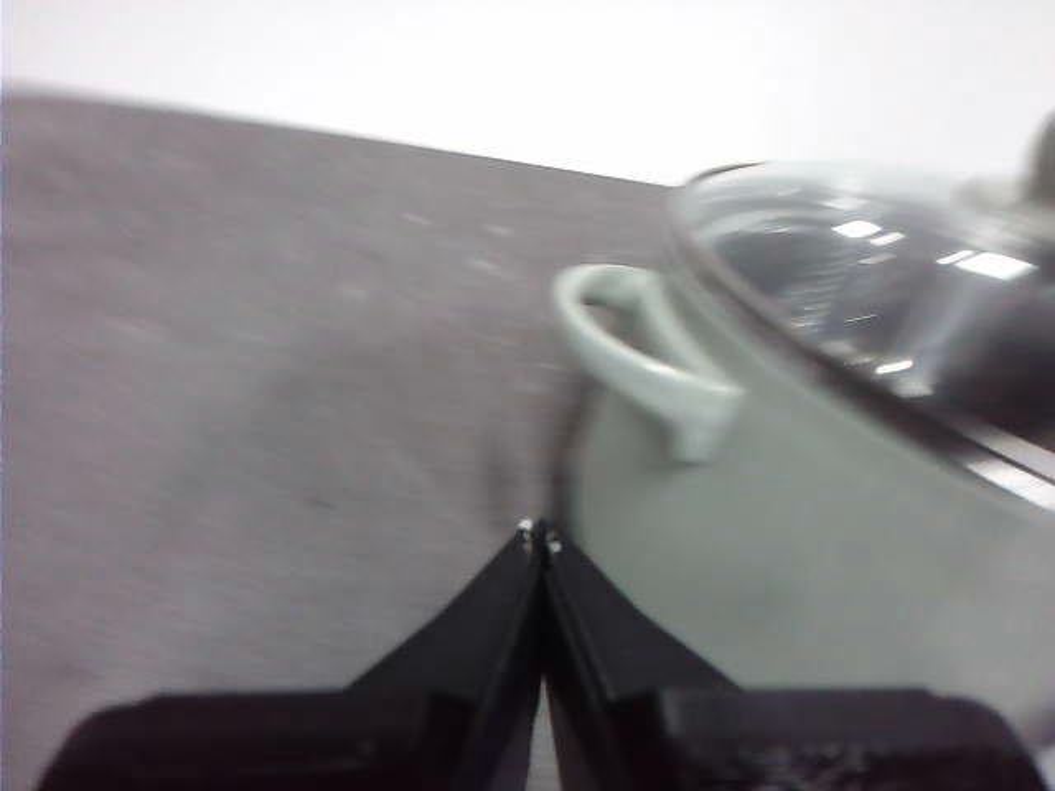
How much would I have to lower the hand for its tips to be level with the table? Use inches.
The tips are 4.5 inches up.
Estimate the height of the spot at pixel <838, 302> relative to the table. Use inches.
Its height is 3.9 inches.
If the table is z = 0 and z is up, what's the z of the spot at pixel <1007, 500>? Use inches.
It's 5.3 inches up.
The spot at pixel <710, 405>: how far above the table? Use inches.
Its height is 4.5 inches.
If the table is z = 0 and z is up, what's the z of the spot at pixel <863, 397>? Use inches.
Its height is 5.4 inches.
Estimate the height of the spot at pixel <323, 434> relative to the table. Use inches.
Its height is 0.0 inches.
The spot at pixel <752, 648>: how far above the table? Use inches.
Its height is 2.6 inches.
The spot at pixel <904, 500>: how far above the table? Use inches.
Its height is 4.8 inches.
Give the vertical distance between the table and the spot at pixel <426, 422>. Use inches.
It's 0.0 inches up.
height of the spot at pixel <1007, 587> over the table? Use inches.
It's 4.6 inches up.
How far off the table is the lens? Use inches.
The camera is at 8.1 inches.
